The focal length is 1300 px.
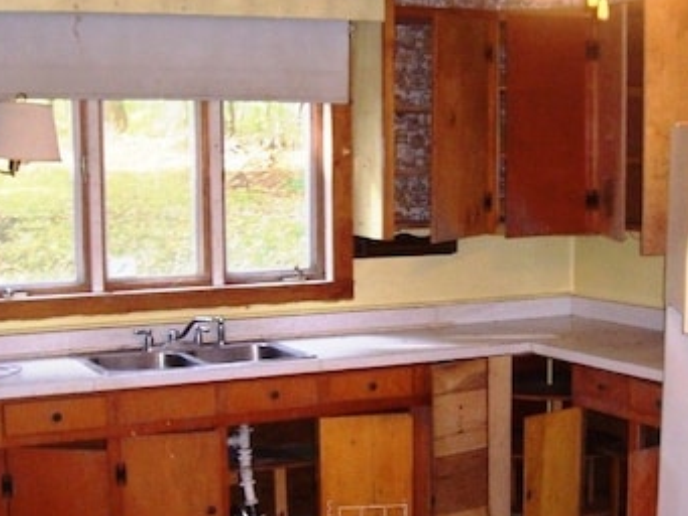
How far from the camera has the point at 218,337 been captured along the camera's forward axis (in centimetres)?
488

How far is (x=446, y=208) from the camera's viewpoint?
504cm

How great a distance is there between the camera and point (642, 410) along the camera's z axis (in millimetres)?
4370

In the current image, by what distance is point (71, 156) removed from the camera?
4.77 metres

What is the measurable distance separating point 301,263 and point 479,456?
1.07 meters

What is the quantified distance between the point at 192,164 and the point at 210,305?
0.54m

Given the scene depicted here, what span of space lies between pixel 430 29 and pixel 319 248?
0.99 m

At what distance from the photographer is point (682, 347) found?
12.8 ft

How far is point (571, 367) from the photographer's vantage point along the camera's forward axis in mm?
4864

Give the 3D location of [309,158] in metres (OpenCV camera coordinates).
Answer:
(-0.14, -0.39, 5.16)

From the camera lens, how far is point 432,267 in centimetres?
543

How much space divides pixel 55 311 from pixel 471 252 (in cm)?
180

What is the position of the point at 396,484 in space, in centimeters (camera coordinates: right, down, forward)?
(19, 83, 470)

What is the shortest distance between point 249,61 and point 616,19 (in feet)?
4.49

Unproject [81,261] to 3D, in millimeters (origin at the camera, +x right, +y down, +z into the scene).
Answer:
(-967, 12, 4811)

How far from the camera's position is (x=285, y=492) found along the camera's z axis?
495 cm

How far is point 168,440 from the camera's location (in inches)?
171

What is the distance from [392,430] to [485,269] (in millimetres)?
1145
